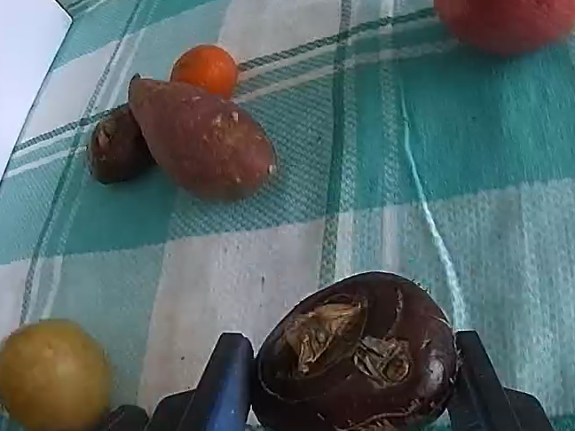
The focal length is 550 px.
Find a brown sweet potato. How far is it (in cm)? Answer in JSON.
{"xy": [201, 139], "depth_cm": 20.1}
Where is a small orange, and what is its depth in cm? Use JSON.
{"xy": [206, 67], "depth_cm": 24.7}
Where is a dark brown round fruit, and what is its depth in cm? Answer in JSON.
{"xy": [359, 364], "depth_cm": 10.1}
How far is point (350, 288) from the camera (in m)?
0.11
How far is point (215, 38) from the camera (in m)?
0.30
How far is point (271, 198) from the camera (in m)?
0.22
